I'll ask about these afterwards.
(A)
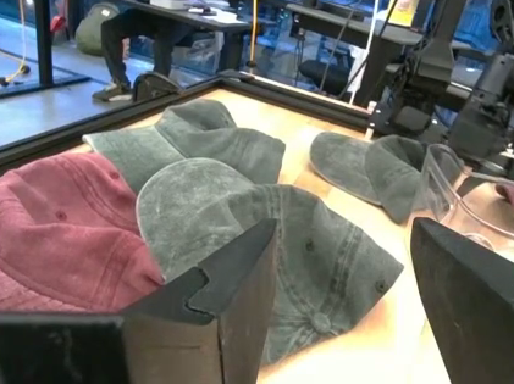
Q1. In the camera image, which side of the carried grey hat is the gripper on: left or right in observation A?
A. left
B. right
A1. A

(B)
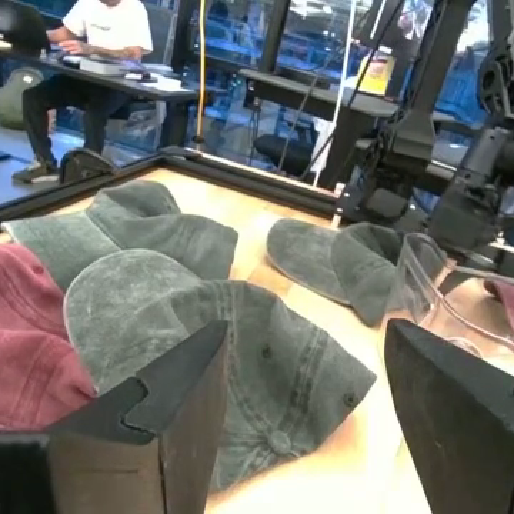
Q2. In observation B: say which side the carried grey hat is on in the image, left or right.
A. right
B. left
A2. A

